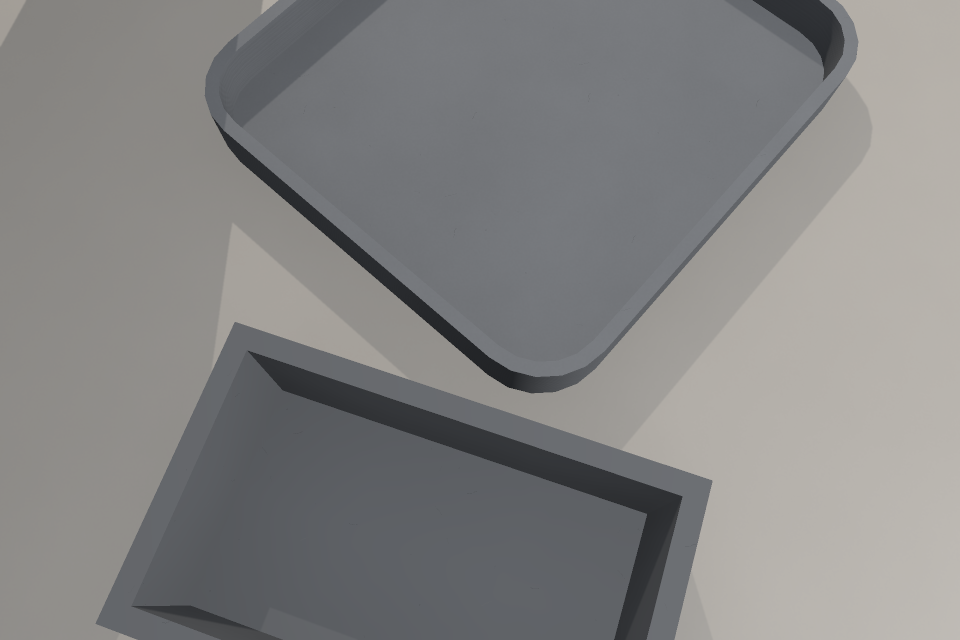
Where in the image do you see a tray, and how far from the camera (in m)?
(525, 149), 0.306 m

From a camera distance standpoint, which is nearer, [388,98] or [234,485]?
[234,485]

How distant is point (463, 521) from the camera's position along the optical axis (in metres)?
0.262

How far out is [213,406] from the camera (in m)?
0.226

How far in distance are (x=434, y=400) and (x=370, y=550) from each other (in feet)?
0.209

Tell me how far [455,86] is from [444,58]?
0.045 feet

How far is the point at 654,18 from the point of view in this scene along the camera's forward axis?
0.326m

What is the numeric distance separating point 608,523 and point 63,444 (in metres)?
0.182

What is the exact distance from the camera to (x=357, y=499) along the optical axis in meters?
0.263

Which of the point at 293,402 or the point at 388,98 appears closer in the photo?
the point at 293,402

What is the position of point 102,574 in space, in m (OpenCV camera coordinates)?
(-0.119, 0.081, 0.258)

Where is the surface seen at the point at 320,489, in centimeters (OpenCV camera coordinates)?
(-5.2, 5.5, 26.4)

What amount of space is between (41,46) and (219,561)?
21.6 centimetres

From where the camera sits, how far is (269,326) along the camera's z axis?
28.6 cm

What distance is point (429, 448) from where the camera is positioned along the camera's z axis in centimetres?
26.9

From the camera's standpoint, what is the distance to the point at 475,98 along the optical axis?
313 mm

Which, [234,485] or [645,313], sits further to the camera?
[645,313]

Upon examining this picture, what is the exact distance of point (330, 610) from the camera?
0.252 meters
